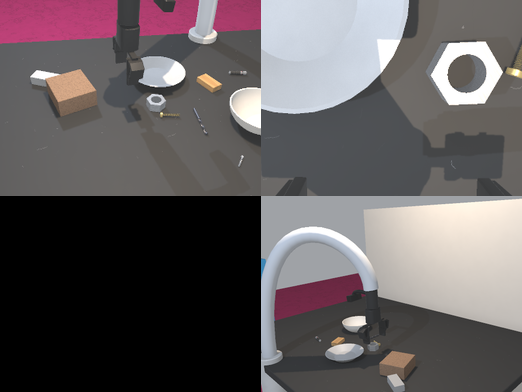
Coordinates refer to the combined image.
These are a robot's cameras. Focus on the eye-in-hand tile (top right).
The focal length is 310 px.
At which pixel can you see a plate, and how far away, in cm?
[289, 14], 19.5 cm

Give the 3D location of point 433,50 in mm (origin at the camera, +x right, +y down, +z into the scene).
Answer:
(28, -33, 210)

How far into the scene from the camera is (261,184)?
22.1cm

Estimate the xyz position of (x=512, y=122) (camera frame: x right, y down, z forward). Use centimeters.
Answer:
(8.5, 1.7, 22.3)

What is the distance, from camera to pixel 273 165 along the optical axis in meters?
0.218

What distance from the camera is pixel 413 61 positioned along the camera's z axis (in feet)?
0.691

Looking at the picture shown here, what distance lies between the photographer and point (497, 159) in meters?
0.228

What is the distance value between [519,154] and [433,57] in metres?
0.094

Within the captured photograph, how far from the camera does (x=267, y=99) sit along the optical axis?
190 millimetres

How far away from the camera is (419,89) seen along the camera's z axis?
0.704 feet

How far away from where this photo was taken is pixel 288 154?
21.8 centimetres

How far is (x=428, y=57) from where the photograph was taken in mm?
211

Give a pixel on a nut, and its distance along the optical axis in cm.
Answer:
(480,80), 20.2 cm
